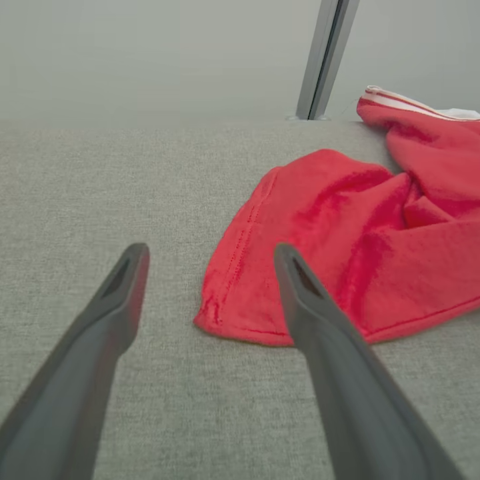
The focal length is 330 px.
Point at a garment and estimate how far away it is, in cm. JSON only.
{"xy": [419, 241], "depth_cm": 18.3}
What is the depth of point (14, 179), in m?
0.267
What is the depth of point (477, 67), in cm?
63.0
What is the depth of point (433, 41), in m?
0.597
